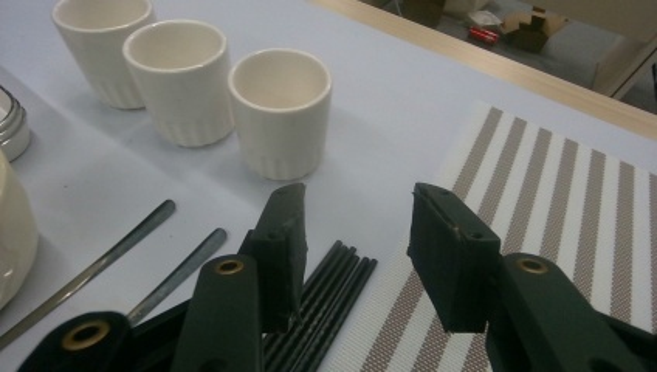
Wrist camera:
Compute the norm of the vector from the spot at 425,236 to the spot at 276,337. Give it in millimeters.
Around 119mm.
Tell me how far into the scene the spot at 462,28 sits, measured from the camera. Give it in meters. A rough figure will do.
The camera is 1.82m from the spot at 462,28.
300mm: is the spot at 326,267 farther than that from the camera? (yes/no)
No.
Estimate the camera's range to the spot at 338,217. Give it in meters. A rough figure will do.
Approximately 0.23m.
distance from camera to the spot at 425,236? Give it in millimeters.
The spot at 425,236 sits about 89mm away.
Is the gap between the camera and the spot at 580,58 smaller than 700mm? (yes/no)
No.
